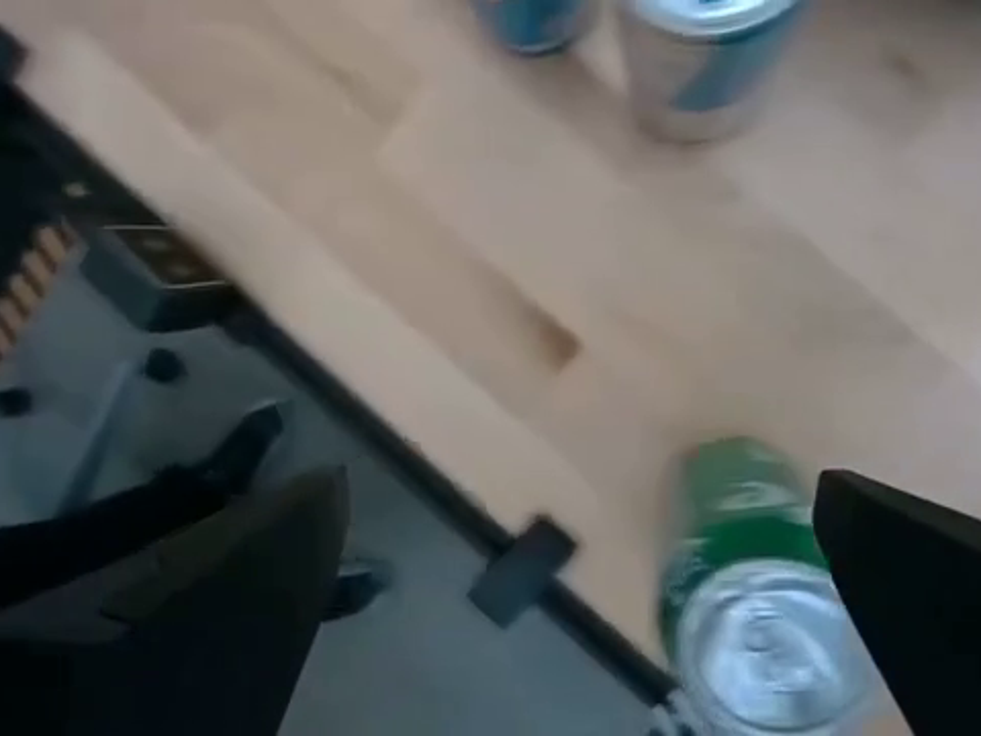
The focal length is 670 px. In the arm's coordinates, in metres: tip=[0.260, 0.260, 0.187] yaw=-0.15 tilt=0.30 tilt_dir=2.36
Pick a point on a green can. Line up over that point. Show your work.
Green can: pixel (749, 583)
Going straight down, the gripper lands at: (648, 338)
Gap right in the image ≈ 0.035 m
Gap up in the image ≈ -0.047 m
Image right, in the arm's axes = (cos(yaw), sin(yaw)) = (cos(-0.15), sin(-0.15)) = (0.989, -0.149)
Image up, in the arm's axes = (-sin(yaw), cos(yaw)) = (0.149, 0.989)
Move = gap right · image right + gap up · image up = 0.035 · (0.989, -0.149) + (-0.047) · (0.149, 0.989) = (0.028, -0.052) m
New position = tip + move = (0.260, 0.260) + (0.028, -0.052) = (0.288, 0.208) m
Length of the move = √(0.028² + (-0.052)²) = 0.059 m
Lined up already (within 0.02 m)? 0.059 ≥ 0.02, so no
